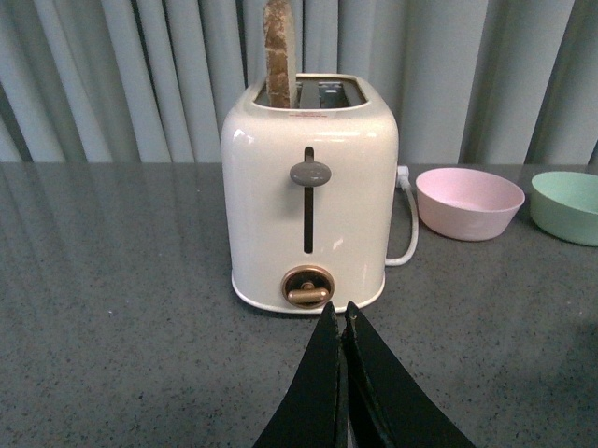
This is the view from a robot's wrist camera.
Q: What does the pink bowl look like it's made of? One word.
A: Plastic
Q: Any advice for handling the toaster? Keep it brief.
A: Unplug it and let it cool first
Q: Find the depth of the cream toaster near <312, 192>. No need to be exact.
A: The cream toaster near <312, 192> sits 24 centimetres from the camera.
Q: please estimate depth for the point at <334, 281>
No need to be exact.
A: In camera coordinates, the point at <334, 281> has a depth of 28 centimetres.
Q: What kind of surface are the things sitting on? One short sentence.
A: They're on a dark grey speckled countertop or table.
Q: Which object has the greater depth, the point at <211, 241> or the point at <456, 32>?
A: Checking the point at <211, 241> against the point at <456, 32>, the farther from the camera turns out to be the point at <456, 32>.
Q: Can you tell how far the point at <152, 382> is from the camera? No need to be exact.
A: From the lens, the point at <152, 382> is about 26 centimetres away.
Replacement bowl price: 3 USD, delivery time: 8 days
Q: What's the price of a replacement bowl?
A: 3 USD
